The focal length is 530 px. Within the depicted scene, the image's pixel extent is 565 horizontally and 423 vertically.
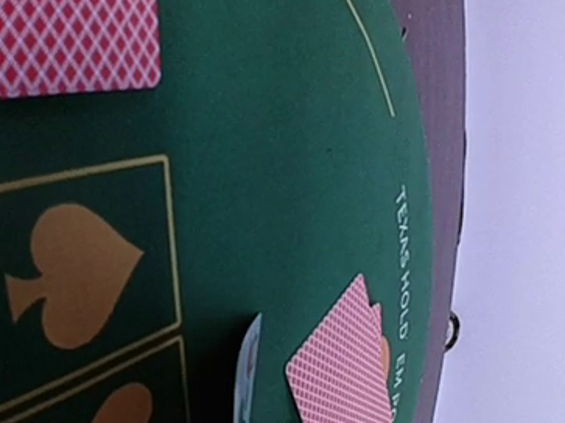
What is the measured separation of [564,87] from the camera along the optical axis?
1.206 ft

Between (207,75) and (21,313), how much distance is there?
0.073 m

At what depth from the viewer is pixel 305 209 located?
177 mm

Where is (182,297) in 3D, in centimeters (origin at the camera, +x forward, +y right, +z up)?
(12.9, -2.5, -2.1)

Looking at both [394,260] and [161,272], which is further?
[394,260]

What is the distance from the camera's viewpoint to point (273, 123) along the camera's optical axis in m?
0.156

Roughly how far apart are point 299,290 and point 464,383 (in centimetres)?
30.5

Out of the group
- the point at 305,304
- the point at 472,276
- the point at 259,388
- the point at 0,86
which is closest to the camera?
the point at 0,86

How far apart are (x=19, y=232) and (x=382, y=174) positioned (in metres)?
0.173

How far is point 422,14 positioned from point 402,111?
7.4 centimetres

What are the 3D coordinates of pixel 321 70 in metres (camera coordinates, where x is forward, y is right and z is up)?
(0.179, 0.014, 0.049)

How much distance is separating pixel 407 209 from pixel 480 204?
172 millimetres

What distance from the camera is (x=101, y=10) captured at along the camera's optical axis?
87 mm

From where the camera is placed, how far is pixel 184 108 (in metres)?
0.124

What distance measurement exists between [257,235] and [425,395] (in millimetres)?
269

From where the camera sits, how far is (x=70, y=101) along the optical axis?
9.6 centimetres

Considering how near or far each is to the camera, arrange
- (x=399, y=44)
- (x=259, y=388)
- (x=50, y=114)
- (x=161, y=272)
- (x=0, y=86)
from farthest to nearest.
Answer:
(x=399, y=44) → (x=259, y=388) → (x=161, y=272) → (x=50, y=114) → (x=0, y=86)

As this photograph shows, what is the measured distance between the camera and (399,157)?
250mm

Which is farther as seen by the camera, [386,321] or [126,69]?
[386,321]

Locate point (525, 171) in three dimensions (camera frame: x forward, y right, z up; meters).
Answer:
(0.388, 0.192, 0.033)

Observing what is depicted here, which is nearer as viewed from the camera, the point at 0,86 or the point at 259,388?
the point at 0,86

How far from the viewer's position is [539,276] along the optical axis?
38.4cm

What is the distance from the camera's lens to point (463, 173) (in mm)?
378
